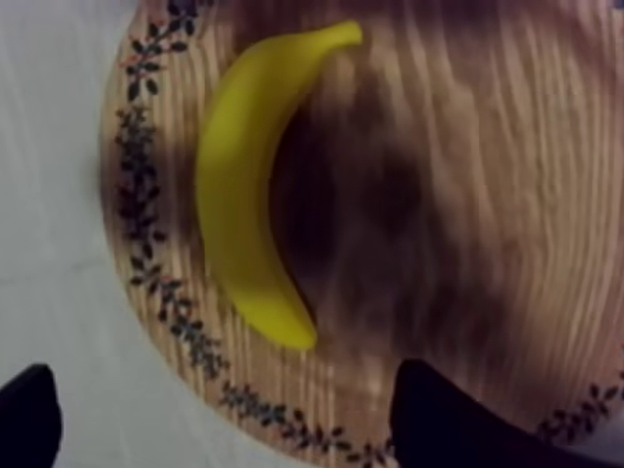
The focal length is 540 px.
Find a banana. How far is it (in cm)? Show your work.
Pixel: (244, 195)
Edge pixels: (245, 322), (289, 33)
Apparent size = sqrt((289 - 245)**2 + (322 - 33)**2) = 292 px
True size ~ 12.9 cm
Depth = focal length * true size / apparent size = 540 * 12.9 / 292 = 23.9 cm
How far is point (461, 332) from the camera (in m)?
0.25
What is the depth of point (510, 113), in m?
0.21
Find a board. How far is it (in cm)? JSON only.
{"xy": [488, 209], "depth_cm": 22.4}
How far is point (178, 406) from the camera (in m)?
0.32
